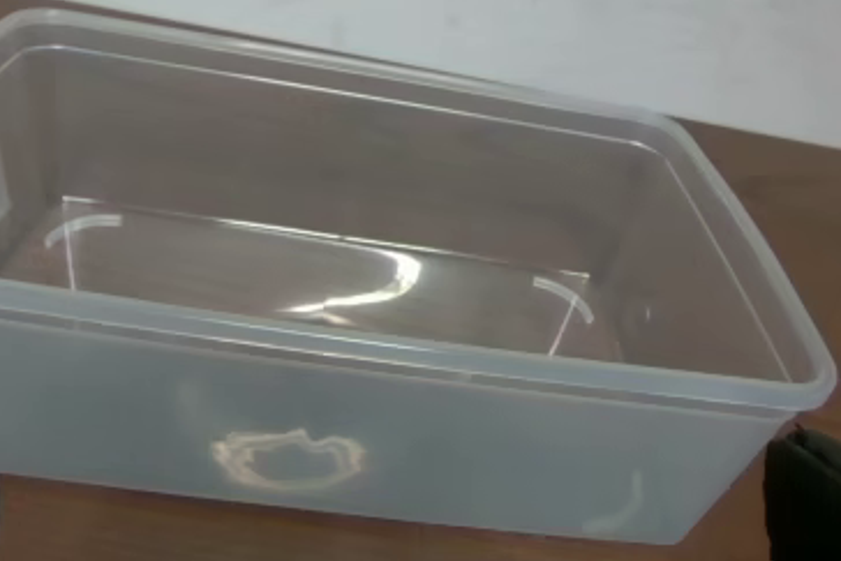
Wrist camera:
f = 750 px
[request] Would a 10 cm advance of the TCP along its approach vector fall short of the container at <204, 264>?
[reply] Yes.
[request] what's the side-to-side gap from the fingers to the container at <204, 264>
(in centimeters) Count right as positive.
[reply] -9.6
